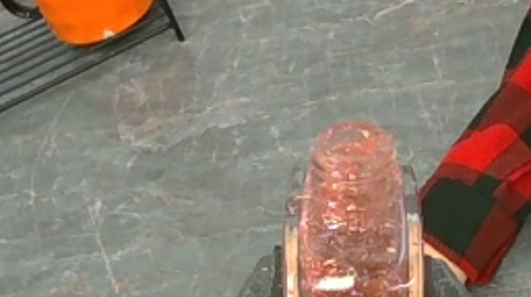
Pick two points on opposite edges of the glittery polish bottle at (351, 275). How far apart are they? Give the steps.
Physical span ~ 1.9 cm
Opposite edges: (286, 275), (422, 275)
Span in pixels = 422 - 286 = 136 px
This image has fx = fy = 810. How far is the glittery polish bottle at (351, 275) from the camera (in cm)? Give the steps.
Distance from the camera = focal length * physical span / span in pixels = 810 * 1.9 / 136 = 11.3 cm
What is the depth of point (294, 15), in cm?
64.8
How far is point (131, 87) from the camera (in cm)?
62.5
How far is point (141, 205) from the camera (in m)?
0.54
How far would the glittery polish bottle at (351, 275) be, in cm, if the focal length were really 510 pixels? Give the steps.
Distance from the camera = focal length * physical span / span in pixels = 510 * 1.9 / 136 = 7.1 cm
